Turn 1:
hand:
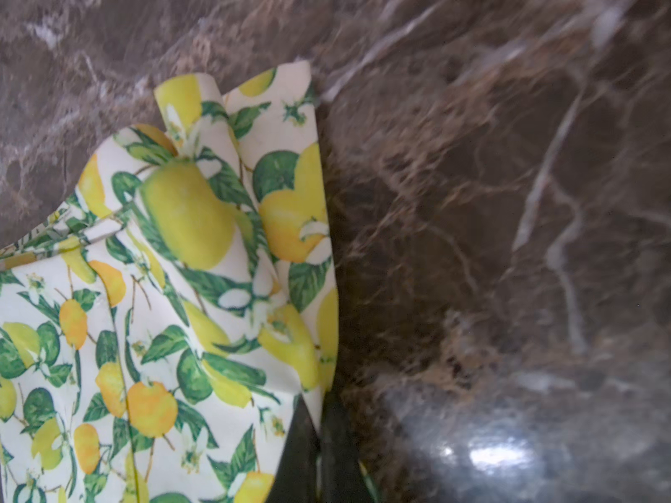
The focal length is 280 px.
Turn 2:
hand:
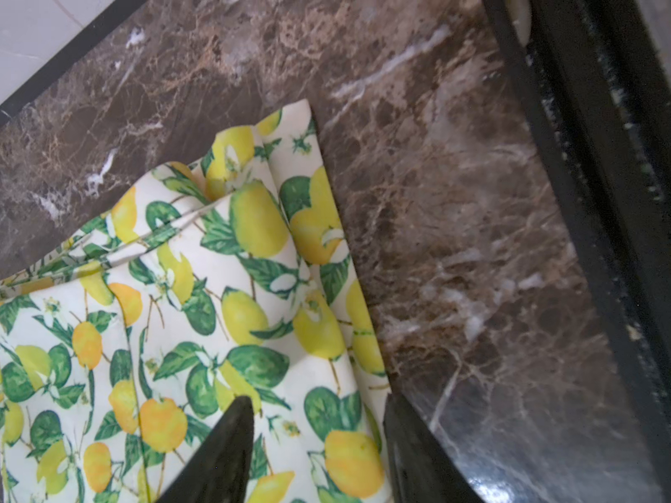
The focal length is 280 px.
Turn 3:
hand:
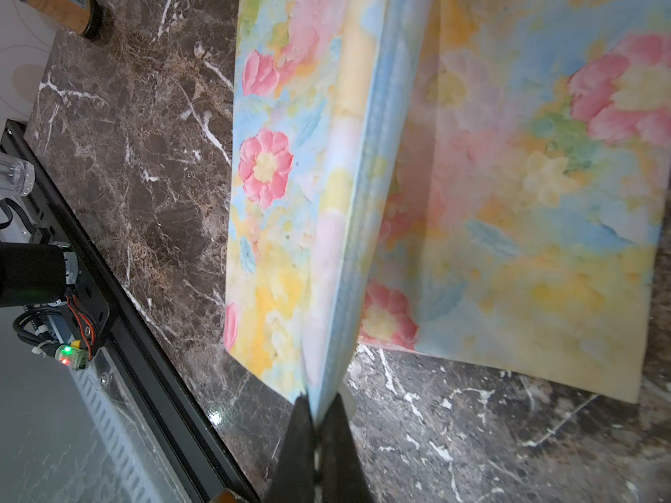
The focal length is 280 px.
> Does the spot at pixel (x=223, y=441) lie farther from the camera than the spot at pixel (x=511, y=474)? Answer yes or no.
yes
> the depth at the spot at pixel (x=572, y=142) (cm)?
Approximately 13.7cm.
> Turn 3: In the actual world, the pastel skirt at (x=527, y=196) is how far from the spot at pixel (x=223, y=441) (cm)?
26.6cm or so.
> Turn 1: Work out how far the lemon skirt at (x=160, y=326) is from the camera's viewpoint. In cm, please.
Maybe 11.5cm.
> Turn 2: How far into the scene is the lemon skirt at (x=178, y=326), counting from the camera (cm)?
Its depth is about 12.3cm.
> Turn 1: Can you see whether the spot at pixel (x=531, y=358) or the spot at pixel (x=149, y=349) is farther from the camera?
The farther one is the spot at pixel (x=149, y=349).
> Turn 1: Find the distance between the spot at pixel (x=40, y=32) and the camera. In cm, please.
It's roughly 14.1cm from the lens.
